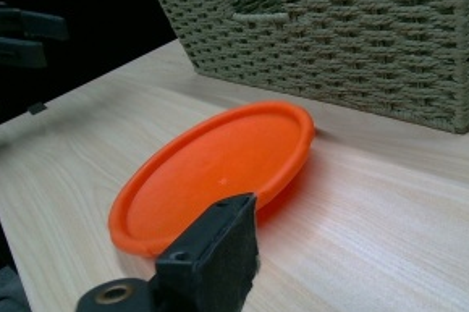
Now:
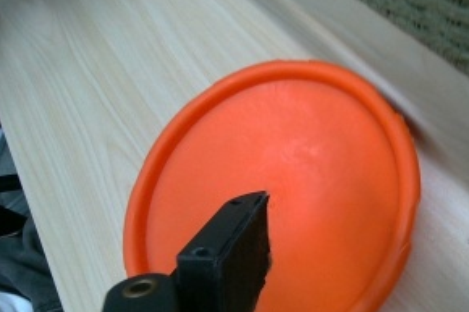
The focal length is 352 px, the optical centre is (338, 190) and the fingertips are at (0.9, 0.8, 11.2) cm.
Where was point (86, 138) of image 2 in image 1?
[75, 189]
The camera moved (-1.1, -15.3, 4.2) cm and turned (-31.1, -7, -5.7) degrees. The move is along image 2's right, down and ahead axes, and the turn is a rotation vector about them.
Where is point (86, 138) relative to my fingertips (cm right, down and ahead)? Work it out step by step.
Match in image 1: (75, 189)
Lens distortion: small
Without the rotation = (75, 189) rotated by (31.1, 7, 5.7) degrees = (109, -43)
Shift in y = -43 - 138 = -181 px
Pixels from centre = -43 - 190 = -233 px
Depth = (focal length * move down - pixels from centre * move ahead) / shift = (352 * (-15.3) - (-233) * 4.2) / (-181) = (-5385.6 - (-978.6)) / (-181) = -4407 / (-181) = 24.3 cm
Right of the camera: about -17.5 cm
Down from the camera: about -3.7 cm
Offset = (right, down, depth) - fingertips = (-17.5, -3.7, 24.3) - (0.9, 0.8, 11.2) = (-18.4, -4.5, 13.1) cm
Between the fingers? no
